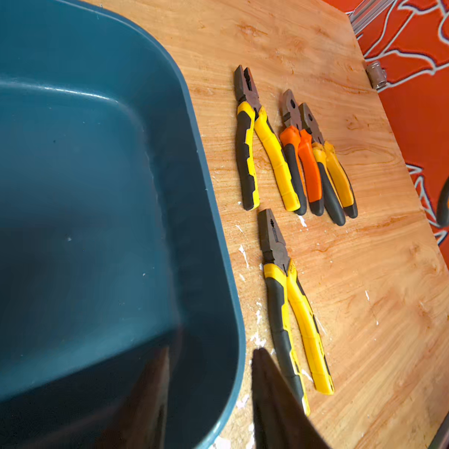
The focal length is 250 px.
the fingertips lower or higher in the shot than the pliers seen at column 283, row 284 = lower
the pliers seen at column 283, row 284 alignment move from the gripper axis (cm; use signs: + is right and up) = 7.7, -7.6
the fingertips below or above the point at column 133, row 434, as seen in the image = above
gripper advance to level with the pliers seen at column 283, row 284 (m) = 0.129
